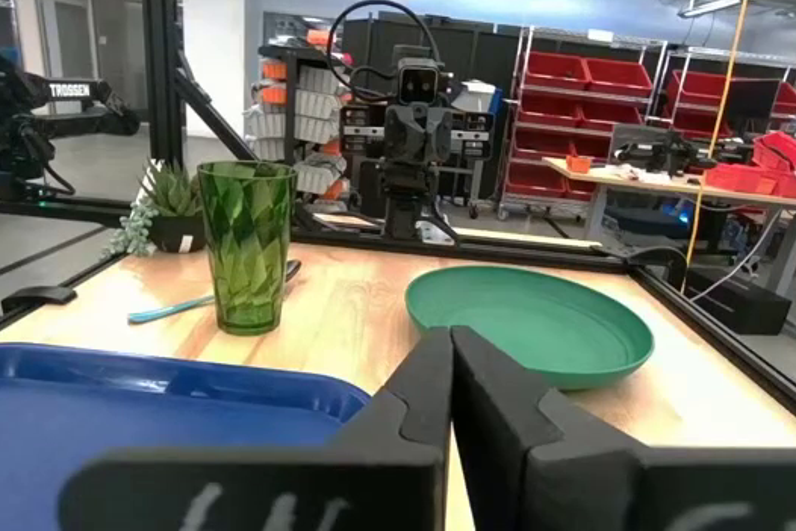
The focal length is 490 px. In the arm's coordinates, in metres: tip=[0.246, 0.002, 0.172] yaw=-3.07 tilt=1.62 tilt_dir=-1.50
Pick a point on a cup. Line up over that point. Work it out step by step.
Cup: pixel (247, 188)
Where the gripper would land: below the image
Gap right in the image ≈ -0.140 m
Gap up in the image ≈ 0.324 m
Image right, in the arm's axes = (cos(yaw), sin(yaw)) = (cos(-3.07), sin(-3.07)) = (-0.997, -0.072)
Image up, in the arm's axes = (-sin(yaw), cos(yaw)) = (0.072, -0.997)
Move = gap right · image right + gap up · image up = -0.140 · (-0.997, -0.072) + 0.324 · (0.072, -0.997) = (0.163, -0.313) m
Target = tip + move = (0.246, 0.002) + (0.163, -0.313) = (0.409, -0.311) m
Distance to move = √(0.163² + (-0.313)²) = 0.353 m
Already lined up (within 0.02 m)? 0.353 ≥ 0.02, so no
